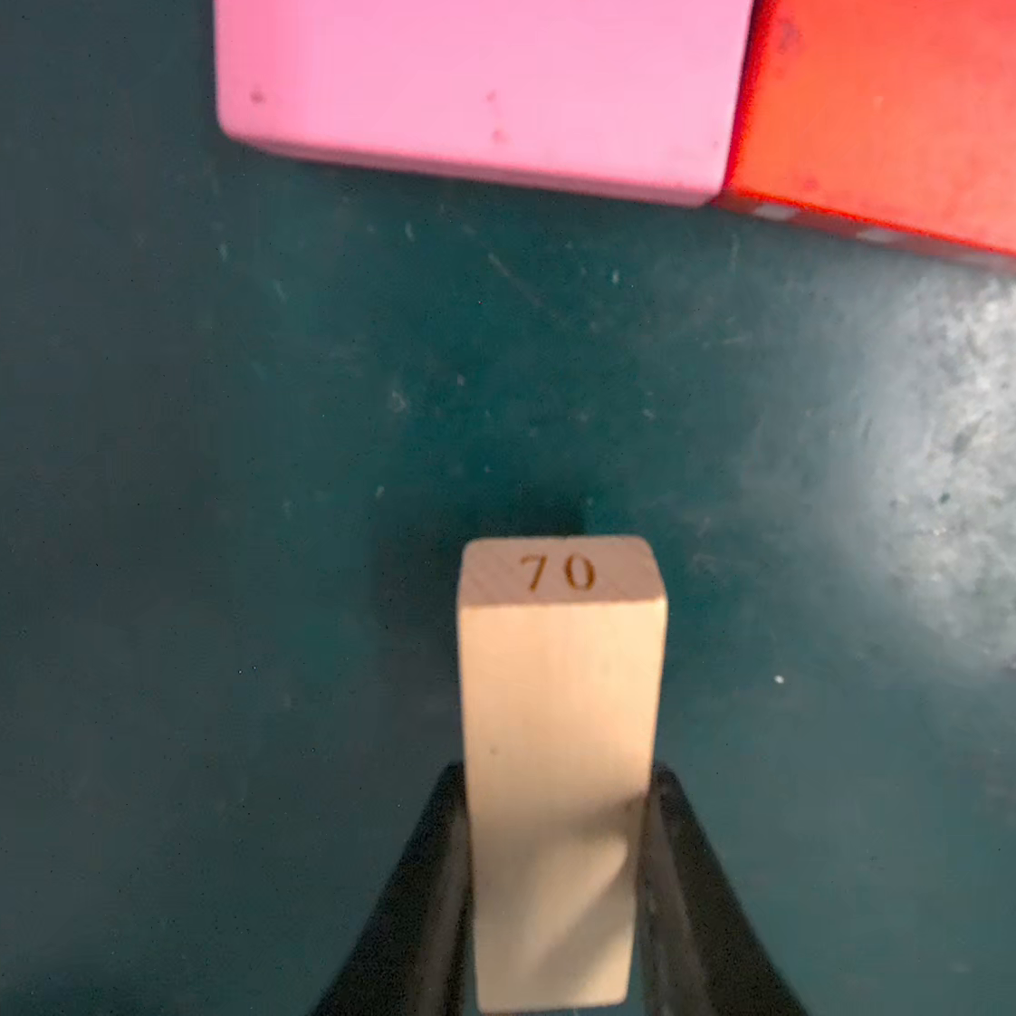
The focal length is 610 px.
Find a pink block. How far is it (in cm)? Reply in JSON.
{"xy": [503, 55], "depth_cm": 6.5}
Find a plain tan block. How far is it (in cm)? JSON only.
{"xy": [562, 602], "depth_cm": 6.7}
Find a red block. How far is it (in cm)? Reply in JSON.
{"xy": [1003, 104], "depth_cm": 6.4}
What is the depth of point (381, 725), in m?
0.10
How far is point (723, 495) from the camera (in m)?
0.09
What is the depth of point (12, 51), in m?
0.08
